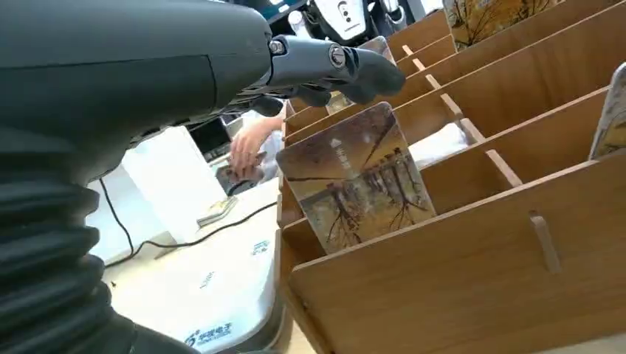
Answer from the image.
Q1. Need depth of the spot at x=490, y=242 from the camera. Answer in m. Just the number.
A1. 0.108

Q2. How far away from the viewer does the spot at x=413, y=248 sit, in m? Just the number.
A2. 0.113

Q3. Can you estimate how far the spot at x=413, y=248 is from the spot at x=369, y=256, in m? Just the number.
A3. 0.016

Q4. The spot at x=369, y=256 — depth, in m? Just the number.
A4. 0.117

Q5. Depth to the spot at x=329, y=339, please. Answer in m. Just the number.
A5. 0.134

